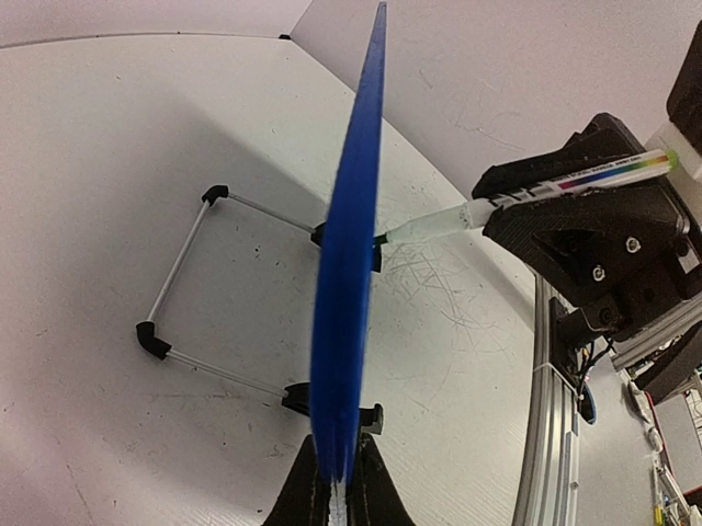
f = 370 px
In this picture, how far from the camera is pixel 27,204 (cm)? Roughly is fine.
19 cm.

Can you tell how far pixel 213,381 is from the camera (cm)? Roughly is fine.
21 cm.

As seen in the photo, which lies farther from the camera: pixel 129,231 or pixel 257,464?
Pixel 129,231.

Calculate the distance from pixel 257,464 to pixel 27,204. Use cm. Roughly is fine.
23 cm.

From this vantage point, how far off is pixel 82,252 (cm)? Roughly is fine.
20 cm.

